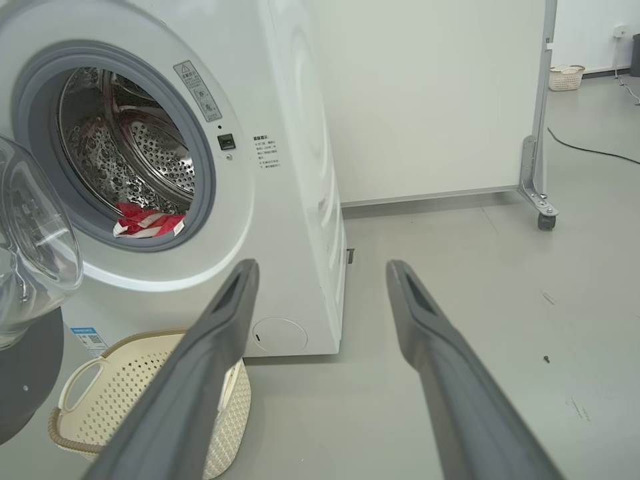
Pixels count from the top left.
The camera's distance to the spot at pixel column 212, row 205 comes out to 0.515 m.
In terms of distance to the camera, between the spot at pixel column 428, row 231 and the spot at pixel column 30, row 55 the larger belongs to the spot at pixel column 428, row 231.
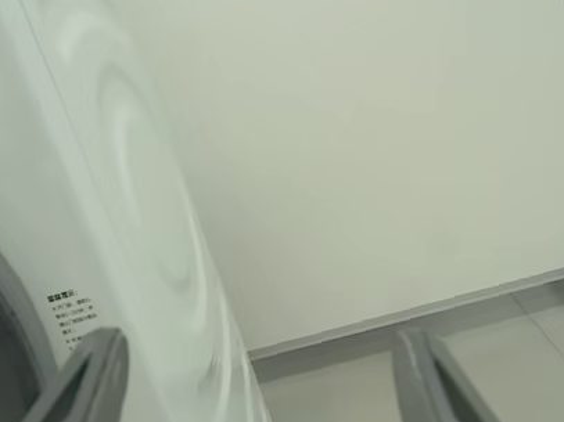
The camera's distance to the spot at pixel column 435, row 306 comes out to 1.115 m.
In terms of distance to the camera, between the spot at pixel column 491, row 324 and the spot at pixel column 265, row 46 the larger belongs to the spot at pixel column 491, row 324.
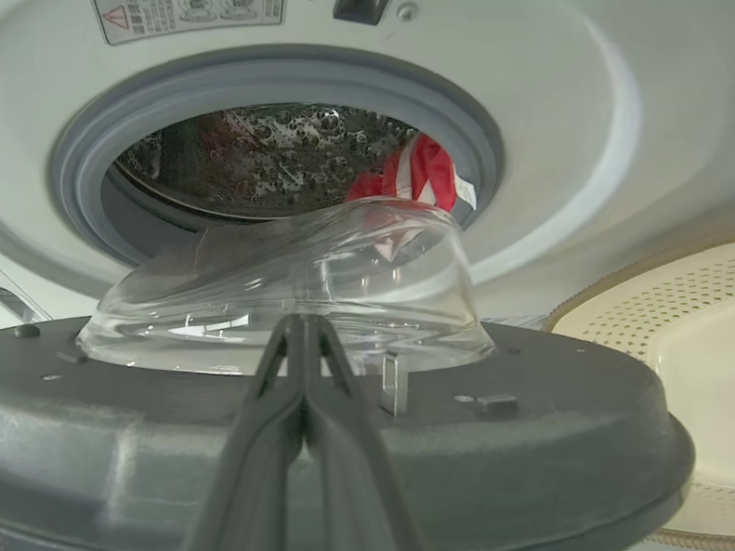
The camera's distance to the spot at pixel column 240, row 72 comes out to 0.218 m.
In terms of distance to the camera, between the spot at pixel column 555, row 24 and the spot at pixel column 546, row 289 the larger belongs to the spot at pixel column 546, row 289.
